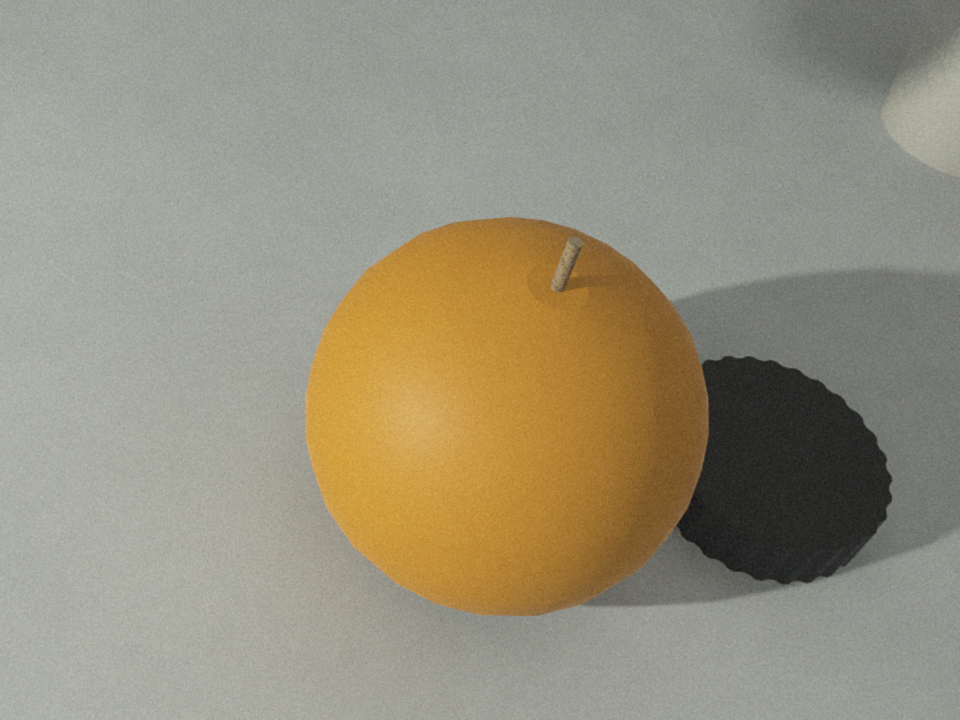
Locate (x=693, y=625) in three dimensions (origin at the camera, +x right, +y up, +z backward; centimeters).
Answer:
(4.3, -5.4, -22.8)

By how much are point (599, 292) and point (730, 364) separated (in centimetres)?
8.7

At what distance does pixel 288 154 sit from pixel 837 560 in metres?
0.169

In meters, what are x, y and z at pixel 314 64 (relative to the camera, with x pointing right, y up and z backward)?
(-0.048, 0.085, -0.324)

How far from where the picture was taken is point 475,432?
17.3 centimetres

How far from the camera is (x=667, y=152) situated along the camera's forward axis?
0.336 meters

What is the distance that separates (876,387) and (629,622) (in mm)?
107

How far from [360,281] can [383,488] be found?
0.040 meters

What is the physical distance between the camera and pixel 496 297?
180 millimetres

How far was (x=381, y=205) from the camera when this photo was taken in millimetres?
290

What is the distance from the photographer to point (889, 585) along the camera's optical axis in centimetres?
24.7

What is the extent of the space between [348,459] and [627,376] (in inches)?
1.87

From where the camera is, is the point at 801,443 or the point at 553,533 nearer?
the point at 553,533

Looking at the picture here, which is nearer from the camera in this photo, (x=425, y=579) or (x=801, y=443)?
(x=425, y=579)

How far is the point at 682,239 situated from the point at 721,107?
72 millimetres

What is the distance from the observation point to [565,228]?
0.666 ft

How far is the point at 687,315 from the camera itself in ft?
0.952

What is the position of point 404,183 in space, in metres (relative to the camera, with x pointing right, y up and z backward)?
(-0.020, 0.047, -0.298)

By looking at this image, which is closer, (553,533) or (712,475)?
(553,533)

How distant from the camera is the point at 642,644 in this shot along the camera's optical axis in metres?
0.223

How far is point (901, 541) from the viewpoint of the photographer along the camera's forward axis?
0.841 feet
